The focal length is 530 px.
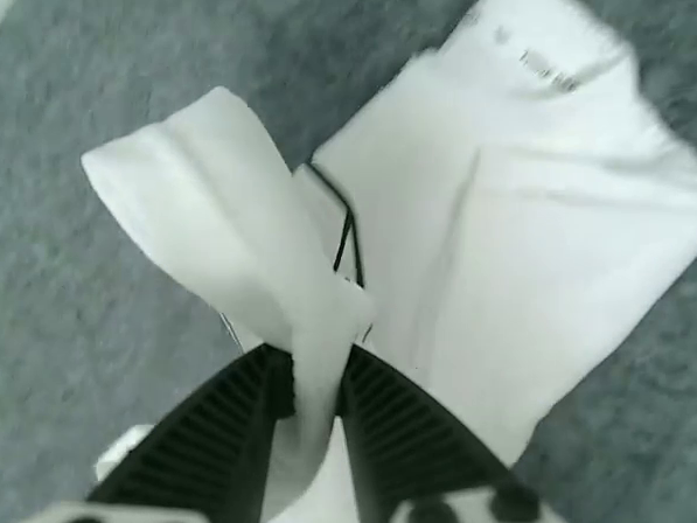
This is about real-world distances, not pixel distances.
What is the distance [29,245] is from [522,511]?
266mm

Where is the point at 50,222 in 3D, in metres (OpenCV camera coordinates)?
(-0.148, -0.019, 0.260)

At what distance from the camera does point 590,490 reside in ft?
0.696

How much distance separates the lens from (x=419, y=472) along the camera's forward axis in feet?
0.285

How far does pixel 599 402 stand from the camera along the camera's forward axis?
0.697ft

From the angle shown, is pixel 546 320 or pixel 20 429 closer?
pixel 546 320

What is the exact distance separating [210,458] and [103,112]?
21.9 cm

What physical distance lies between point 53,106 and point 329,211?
152 millimetres

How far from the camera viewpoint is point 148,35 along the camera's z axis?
0.252 metres

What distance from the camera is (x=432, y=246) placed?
0.226 metres

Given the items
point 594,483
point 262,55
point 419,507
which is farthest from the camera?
point 262,55

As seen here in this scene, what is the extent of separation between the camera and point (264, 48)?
24.2 cm

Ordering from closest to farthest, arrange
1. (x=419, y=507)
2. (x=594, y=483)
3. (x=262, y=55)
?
1. (x=419, y=507)
2. (x=594, y=483)
3. (x=262, y=55)

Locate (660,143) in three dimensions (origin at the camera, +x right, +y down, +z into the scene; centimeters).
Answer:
(12.3, -4.7, 21.1)

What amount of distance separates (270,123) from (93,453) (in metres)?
0.177

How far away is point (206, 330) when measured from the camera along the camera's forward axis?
0.243 metres

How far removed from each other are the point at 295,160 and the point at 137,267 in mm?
92

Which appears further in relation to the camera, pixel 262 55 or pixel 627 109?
pixel 262 55

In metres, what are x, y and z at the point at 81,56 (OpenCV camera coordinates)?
(-0.132, -0.101, 0.259)

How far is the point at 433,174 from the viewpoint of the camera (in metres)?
0.227

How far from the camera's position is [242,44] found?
9.59 inches

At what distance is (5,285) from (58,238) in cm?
3.8

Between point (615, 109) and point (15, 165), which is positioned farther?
point (15, 165)
